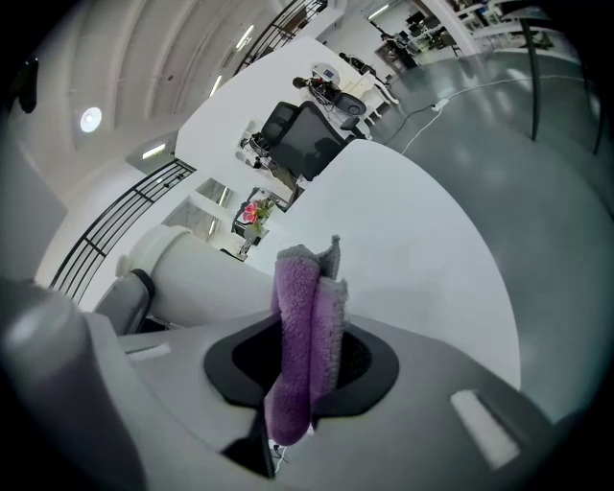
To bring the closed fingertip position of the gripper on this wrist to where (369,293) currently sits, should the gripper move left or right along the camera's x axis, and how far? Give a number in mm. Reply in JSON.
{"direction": "right", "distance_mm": 71}

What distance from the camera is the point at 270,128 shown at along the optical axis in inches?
37.00

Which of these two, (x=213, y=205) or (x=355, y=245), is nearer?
(x=355, y=245)

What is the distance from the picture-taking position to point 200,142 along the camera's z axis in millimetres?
2695

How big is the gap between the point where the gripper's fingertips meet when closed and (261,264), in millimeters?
463

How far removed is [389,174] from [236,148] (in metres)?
3.669

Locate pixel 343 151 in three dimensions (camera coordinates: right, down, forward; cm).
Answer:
(12.0, -27.2, 40.6)

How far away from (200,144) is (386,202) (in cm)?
434.8

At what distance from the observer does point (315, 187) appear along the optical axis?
46.1cm

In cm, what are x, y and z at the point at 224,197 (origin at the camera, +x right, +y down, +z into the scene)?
(-335.1, -173.0, 541.0)

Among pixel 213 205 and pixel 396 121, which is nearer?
pixel 396 121

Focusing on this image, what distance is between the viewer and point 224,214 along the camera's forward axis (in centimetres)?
322.4

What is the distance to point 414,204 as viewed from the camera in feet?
0.442

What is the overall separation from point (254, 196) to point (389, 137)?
2942 millimetres

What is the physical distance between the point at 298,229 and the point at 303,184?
805 millimetres

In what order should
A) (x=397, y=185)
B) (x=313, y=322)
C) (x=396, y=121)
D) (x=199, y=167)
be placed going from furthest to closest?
(x=199, y=167) → (x=396, y=121) → (x=397, y=185) → (x=313, y=322)

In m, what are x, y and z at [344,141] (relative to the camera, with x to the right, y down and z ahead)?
(0.280, -0.695, 0.901)

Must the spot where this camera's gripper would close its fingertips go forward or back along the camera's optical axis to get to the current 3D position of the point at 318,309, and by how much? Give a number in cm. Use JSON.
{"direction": "back", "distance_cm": 3.0}

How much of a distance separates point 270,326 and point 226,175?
4235 millimetres

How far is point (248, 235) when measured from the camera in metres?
2.736

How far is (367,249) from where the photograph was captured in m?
0.164

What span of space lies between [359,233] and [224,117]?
3.769m

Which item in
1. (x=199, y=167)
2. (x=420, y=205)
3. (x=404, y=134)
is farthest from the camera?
(x=199, y=167)

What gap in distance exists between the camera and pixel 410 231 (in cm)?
12.8

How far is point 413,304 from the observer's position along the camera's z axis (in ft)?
0.306

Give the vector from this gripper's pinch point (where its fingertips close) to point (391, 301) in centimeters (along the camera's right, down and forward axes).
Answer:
(8.3, 0.2, 0.4)

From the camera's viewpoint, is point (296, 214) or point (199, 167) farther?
point (199, 167)
